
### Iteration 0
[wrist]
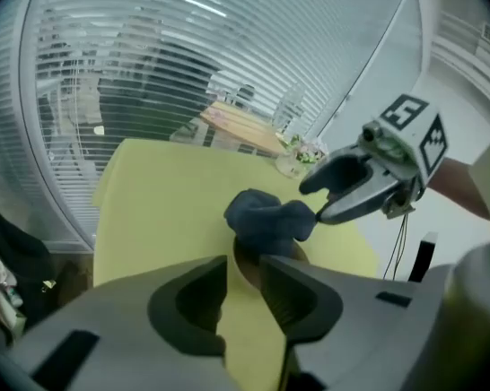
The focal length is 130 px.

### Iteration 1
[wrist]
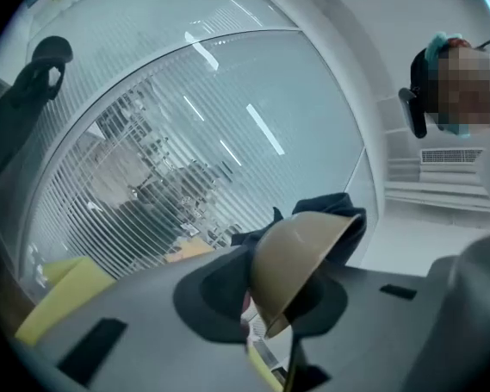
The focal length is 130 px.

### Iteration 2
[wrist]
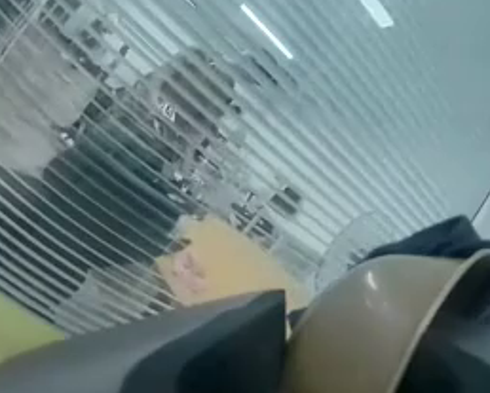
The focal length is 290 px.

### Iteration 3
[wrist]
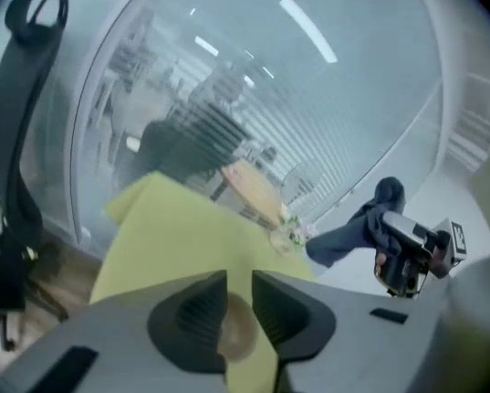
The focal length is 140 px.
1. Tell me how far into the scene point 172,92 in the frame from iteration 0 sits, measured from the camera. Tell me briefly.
Estimated at 26.5 centimetres.
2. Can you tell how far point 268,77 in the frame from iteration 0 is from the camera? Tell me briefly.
32.0 centimetres or so.
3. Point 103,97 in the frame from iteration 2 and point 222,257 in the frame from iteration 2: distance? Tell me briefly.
Roughly 29.5 centimetres.
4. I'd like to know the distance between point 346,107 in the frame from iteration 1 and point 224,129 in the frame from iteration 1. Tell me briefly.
Approximately 95.3 centimetres.
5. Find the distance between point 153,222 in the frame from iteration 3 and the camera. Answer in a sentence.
Point 153,222 in the frame from iteration 3 sits about 26.6 centimetres away.
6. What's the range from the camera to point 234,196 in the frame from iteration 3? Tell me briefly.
52.1 centimetres from the camera.
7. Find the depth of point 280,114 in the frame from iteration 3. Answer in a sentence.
It's 38.2 centimetres away.
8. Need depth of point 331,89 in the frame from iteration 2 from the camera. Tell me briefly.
41.1 centimetres from the camera.
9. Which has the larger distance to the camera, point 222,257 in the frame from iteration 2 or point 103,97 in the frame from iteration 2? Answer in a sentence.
Point 222,257 in the frame from iteration 2 is further away.
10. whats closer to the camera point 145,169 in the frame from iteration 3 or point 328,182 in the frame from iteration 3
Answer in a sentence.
Point 145,169 in the frame from iteration 3 sits closer.
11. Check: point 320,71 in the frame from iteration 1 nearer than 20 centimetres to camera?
No.
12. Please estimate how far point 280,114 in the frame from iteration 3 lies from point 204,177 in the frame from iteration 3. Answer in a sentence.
I get 31.7 centimetres.
